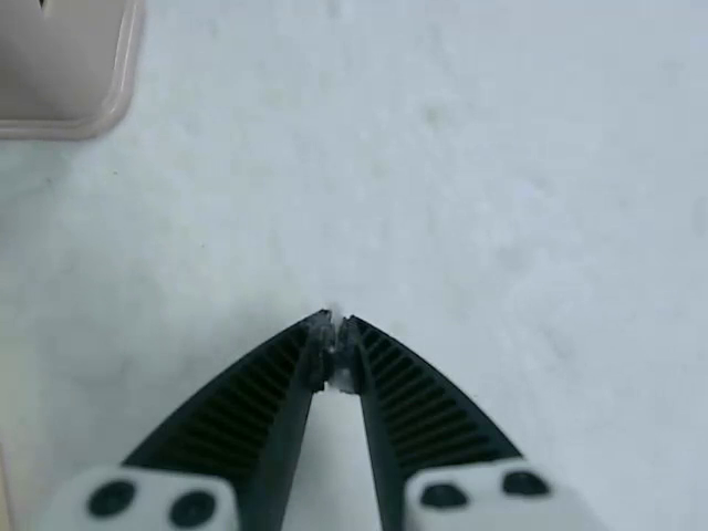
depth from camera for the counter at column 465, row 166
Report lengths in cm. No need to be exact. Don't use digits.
Eighteen centimetres
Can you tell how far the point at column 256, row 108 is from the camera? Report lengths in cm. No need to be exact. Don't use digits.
Nineteen centimetres
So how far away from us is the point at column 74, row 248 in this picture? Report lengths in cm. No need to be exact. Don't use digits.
Eighteen centimetres
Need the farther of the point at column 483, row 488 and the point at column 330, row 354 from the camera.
The point at column 330, row 354
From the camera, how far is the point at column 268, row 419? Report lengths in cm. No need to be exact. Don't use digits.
Ten centimetres
